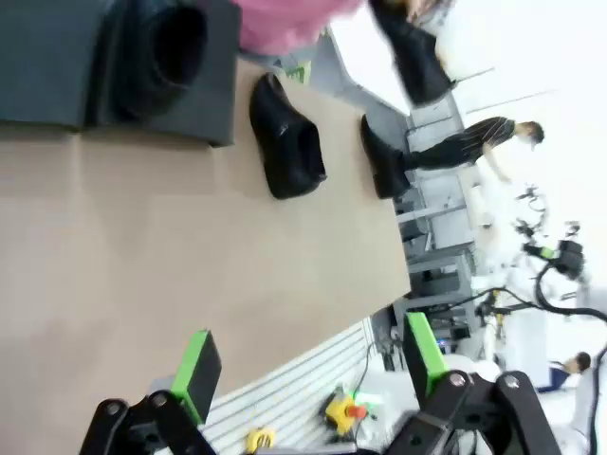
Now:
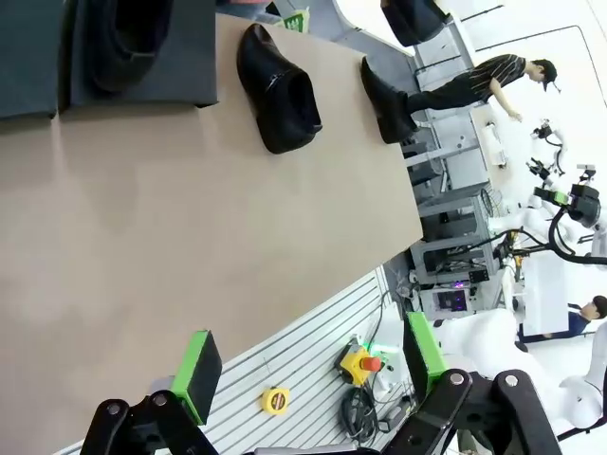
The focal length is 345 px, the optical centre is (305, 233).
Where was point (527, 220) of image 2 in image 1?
[511, 279]
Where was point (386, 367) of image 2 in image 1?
[370, 416]
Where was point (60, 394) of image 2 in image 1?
[52, 411]
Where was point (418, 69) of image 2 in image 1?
[409, 130]
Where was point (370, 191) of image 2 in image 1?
[363, 244]
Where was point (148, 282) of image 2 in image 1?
[151, 310]
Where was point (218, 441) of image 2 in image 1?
out of view
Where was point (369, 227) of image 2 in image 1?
[361, 277]
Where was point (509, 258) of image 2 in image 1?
[491, 316]
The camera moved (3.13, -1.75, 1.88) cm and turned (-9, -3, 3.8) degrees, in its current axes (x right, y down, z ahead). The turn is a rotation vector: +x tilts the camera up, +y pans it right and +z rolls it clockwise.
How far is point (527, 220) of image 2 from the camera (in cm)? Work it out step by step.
In image 1: (511, 279)
Lens distortion: too large to triangulate
Depth: about 220.8 cm
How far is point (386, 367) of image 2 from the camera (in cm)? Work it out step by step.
In image 1: (370, 416)
Lens distortion: too large to triangulate
Depth: about 92.3 cm
